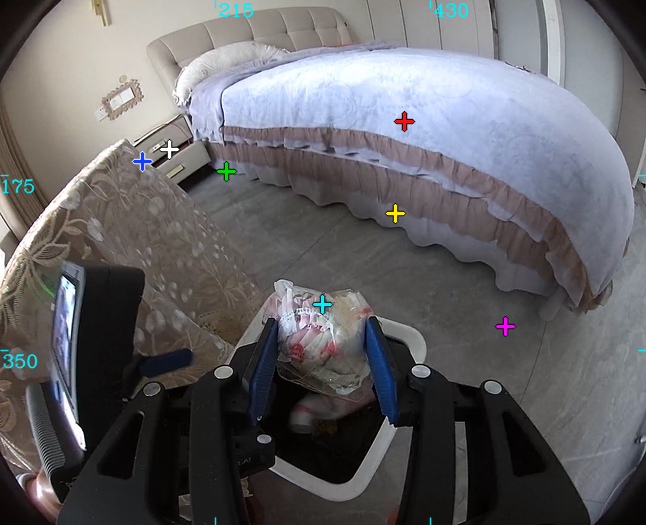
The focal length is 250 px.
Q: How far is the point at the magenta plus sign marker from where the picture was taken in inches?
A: 18.6 in
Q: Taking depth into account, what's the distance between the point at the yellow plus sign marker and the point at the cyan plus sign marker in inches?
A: 23.8 in
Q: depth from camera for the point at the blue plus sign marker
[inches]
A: 10.0 in
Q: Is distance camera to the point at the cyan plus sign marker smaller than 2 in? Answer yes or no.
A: no
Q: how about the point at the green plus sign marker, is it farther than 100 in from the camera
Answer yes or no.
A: no
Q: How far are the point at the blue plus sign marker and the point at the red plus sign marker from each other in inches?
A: 18.9 in
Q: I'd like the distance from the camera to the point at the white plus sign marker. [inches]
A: 43.4 in
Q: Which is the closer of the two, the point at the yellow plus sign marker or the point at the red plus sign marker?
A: the point at the red plus sign marker
